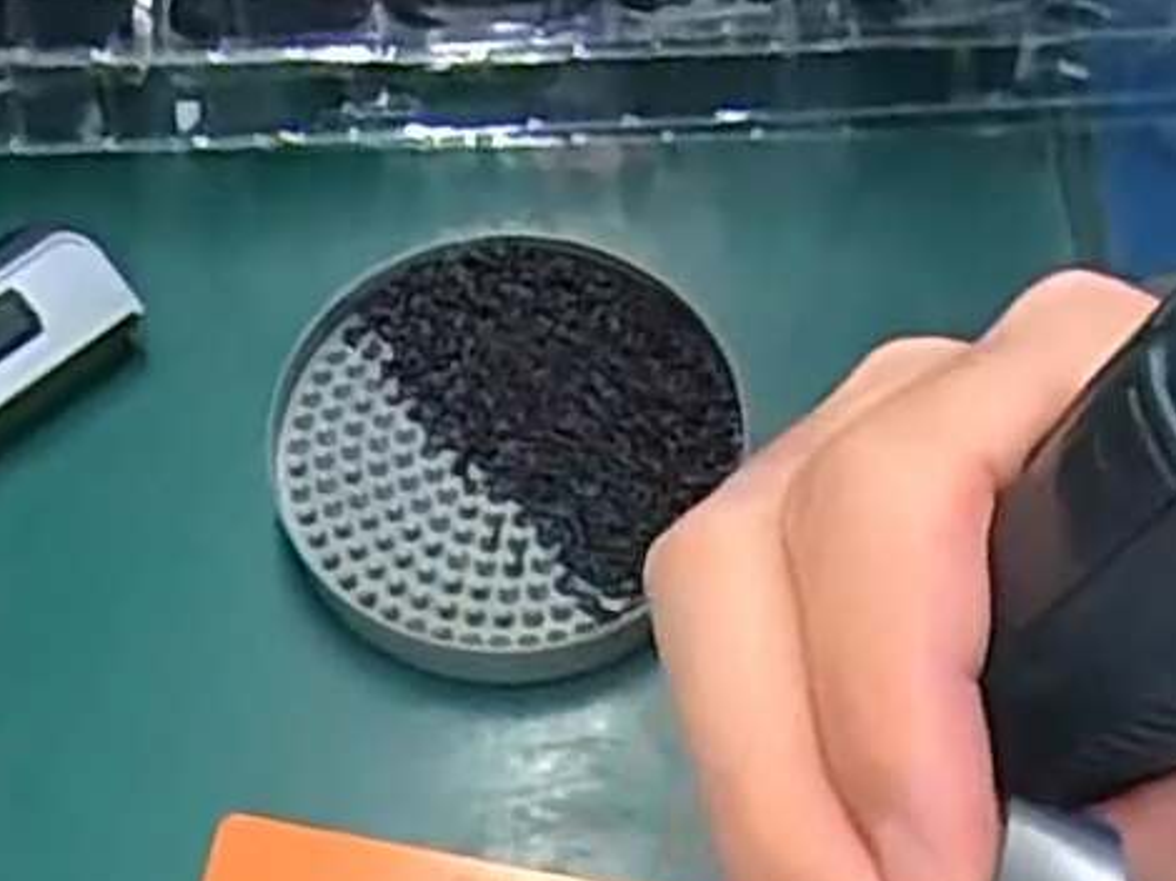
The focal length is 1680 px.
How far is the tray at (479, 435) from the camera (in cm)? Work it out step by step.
Endpoints: (271, 456), (744, 456)
Actual size: about 11.7 cm
Size in pixels = 744 - 271 = 473 px
Distance from the camera = focal length * actual size / size in pixels = 1680 * 11.7 / 473 = 41.6 cm
